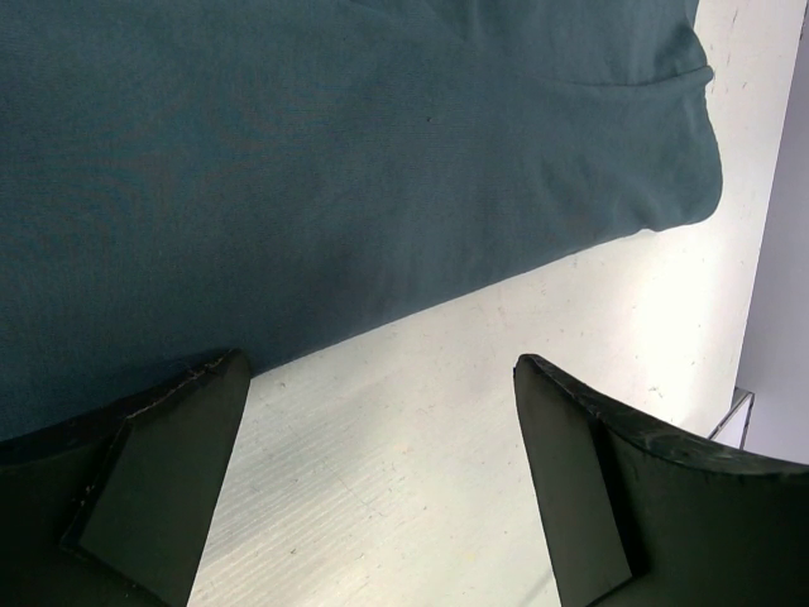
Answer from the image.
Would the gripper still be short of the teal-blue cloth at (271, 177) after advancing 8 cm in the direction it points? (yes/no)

No

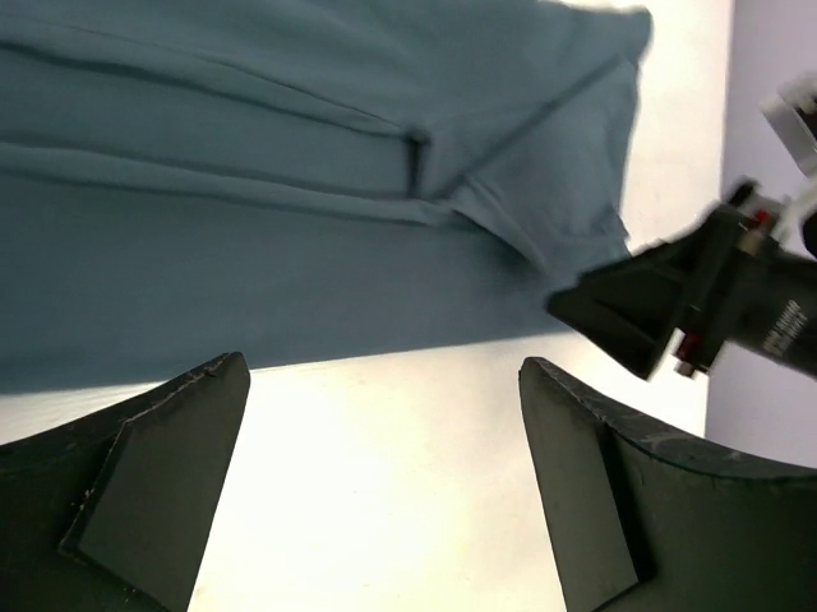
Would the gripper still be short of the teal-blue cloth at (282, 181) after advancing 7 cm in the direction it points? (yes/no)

Yes

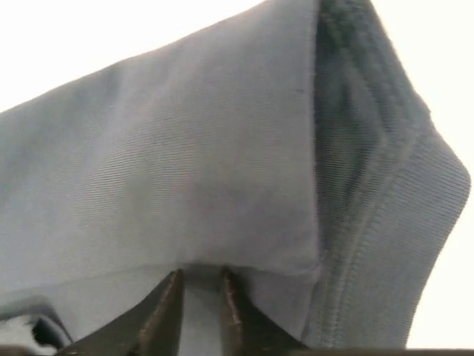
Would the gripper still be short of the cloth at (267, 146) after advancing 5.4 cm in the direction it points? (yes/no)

No

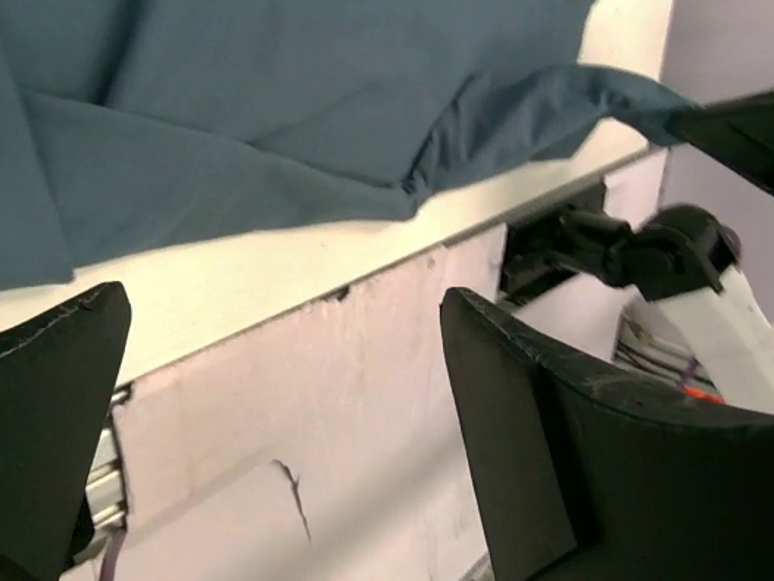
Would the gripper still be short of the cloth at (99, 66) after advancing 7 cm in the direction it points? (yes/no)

Yes

